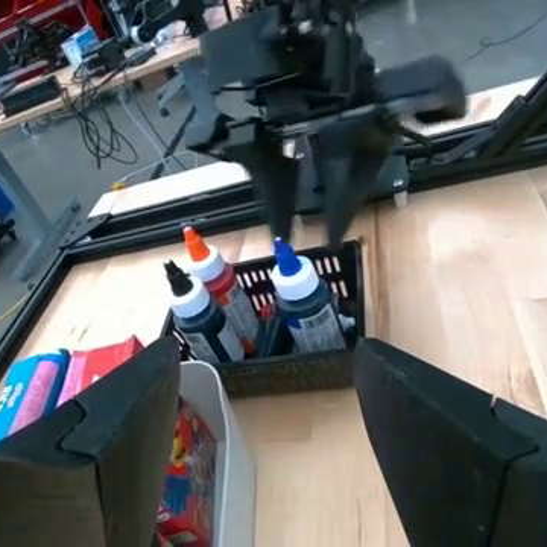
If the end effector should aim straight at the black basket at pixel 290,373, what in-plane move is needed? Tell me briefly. 3cm right and 12cm down.
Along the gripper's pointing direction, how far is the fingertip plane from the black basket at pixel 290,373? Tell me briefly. 20cm from the fingertips.
